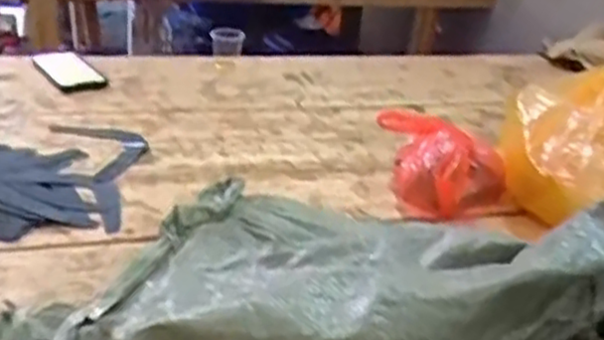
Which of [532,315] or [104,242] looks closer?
[532,315]

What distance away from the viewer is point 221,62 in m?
1.310

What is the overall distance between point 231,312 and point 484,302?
0.534ft

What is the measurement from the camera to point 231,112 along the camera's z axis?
3.695 ft

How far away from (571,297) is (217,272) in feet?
0.967

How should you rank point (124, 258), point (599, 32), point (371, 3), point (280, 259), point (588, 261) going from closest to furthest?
1. point (588, 261)
2. point (280, 259)
3. point (124, 258)
4. point (599, 32)
5. point (371, 3)

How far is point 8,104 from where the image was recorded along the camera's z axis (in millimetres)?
1070

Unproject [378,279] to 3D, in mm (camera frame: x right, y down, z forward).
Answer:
(52, 74, 500)

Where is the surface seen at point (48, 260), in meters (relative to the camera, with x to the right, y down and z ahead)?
(-0.257, 0.092, 0.745)

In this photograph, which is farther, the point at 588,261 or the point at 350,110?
the point at 350,110

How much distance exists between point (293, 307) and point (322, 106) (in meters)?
0.739

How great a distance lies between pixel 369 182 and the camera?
96.4 cm

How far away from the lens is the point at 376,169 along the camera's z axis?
998mm

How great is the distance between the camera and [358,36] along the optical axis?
2.317 meters

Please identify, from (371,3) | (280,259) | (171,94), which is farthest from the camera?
(371,3)

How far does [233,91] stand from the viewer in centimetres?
122.4

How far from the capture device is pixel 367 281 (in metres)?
0.504

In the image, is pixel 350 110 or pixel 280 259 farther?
pixel 350 110

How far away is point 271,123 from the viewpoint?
1129 millimetres

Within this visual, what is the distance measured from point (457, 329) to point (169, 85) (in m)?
0.814

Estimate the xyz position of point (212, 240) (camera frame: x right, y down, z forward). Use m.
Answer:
(-0.090, 0.070, 0.739)

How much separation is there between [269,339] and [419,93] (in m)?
0.868
